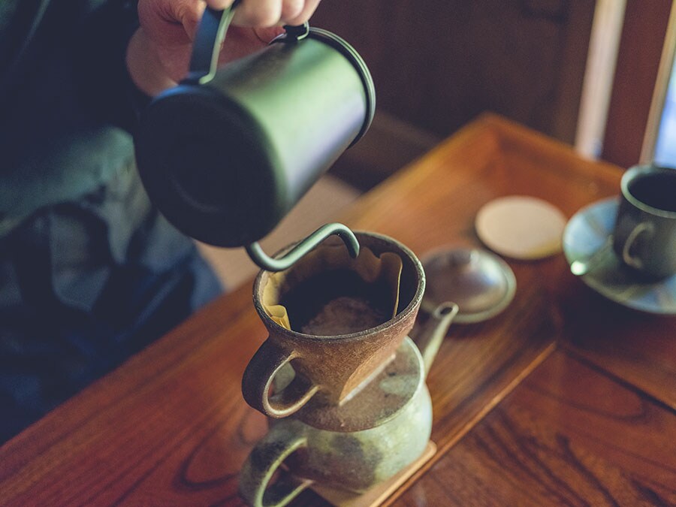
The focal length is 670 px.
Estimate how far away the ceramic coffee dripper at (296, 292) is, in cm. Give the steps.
Endpoints: (333, 234), (332, 404)
True size ≈ 12.6 cm
Size in the image = √((333 − 332)² + (404 − 234)²) = 170 px
Distance from the camera = focal length × true size ÷ size in the image = 670 × 12.6 ÷ 170 = 49.7 cm
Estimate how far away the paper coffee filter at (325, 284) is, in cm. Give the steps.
Endpoints: (263, 291), (401, 275)
True size ≈ 11.8 cm
Size in the image = √((401 − 263)² + (291 − 275)²) = 139 px
Distance from the camera = focal length × true size ÷ size in the image = 670 × 11.8 ÷ 139 = 56.9 cm
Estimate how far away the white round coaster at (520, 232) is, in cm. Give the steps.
Endpoints: (474, 225), (566, 225)
True size ≈ 12.4 cm
Size in the image = 566 − 474 = 92 px
Distance from the camera = focal length × true size ÷ size in the image = 670 × 12.4 ÷ 92 = 90.3 cm
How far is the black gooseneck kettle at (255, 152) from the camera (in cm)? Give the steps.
Endpoints: (238, 0), (238, 247)
True size ≈ 14.7 cm
Size in the image = 247 − 0 = 247 px
Distance from the camera = focal length × true size ÷ size in the image = 670 × 14.7 ÷ 247 = 39.9 cm
